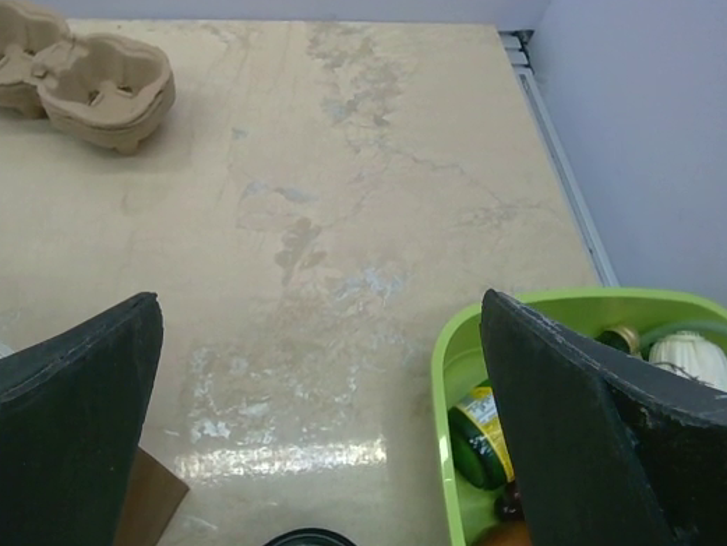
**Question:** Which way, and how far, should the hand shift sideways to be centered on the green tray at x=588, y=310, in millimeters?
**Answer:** right by 214

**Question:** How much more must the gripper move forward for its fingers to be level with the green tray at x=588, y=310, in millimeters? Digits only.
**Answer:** 157

